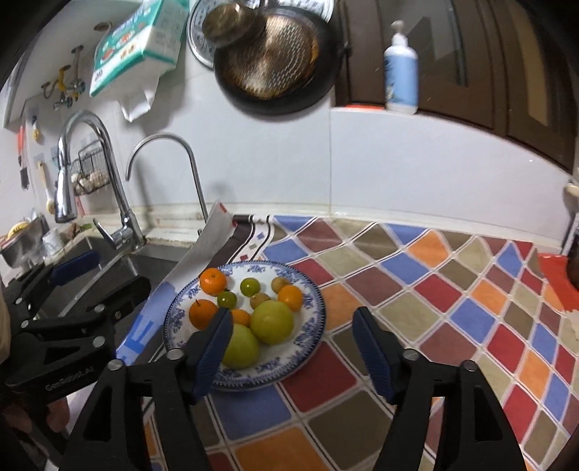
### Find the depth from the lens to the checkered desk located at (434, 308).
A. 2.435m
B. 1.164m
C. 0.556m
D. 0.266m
D. 0.266m

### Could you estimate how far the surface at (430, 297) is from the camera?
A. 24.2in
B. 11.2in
B. 11.2in

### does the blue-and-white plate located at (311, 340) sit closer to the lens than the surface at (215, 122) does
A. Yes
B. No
A. Yes

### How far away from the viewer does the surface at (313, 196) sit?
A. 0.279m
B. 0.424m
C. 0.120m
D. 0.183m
B. 0.424m

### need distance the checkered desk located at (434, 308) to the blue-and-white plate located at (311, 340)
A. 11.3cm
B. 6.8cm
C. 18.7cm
C. 18.7cm

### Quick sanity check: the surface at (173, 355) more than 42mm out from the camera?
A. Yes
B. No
A. Yes

